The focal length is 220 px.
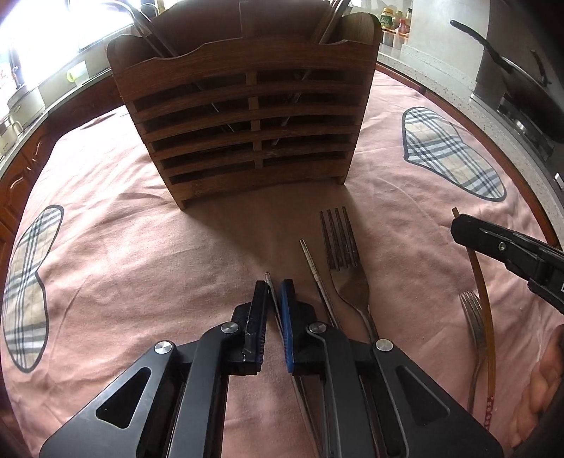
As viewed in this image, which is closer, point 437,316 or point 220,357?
point 220,357

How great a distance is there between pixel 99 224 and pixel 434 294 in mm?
278

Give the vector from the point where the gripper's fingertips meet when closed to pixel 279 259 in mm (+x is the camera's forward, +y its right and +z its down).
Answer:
(6, 5, -17)

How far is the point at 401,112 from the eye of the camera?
0.257m

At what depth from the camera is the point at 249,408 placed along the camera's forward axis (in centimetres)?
8.7

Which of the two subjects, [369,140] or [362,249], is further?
[369,140]

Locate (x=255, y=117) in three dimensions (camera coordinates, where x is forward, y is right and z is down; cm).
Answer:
(11.4, -0.9, -6.6)

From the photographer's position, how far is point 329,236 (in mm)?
144

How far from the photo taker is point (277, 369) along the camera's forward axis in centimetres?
10.0

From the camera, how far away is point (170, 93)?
8.9cm

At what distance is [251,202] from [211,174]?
0.037 m

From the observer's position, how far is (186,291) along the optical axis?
12.5 centimetres

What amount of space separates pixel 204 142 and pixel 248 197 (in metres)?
0.057

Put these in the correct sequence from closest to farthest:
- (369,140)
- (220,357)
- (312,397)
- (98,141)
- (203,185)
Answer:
(220,357) < (312,397) < (203,185) < (369,140) < (98,141)

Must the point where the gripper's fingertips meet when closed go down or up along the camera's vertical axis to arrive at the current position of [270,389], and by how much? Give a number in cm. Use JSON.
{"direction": "down", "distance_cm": 5.0}

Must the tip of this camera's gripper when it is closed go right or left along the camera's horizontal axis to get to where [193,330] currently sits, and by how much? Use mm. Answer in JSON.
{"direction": "left", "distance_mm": 45}

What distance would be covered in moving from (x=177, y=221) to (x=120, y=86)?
10.7 cm

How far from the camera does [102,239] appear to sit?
14.6cm

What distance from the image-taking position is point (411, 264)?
0.130 metres

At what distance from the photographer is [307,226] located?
0.490 feet

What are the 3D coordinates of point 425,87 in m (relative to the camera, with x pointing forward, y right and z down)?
(0.320, 0.352, -0.330)

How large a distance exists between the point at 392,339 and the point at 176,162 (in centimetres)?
17.7

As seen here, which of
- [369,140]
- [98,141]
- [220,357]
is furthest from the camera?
[98,141]

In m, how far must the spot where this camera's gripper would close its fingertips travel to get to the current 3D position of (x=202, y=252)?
0.051

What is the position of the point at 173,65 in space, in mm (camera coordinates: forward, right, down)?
(76, -48, -82)

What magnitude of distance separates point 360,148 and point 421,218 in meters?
0.096

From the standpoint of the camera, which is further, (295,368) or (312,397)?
(312,397)
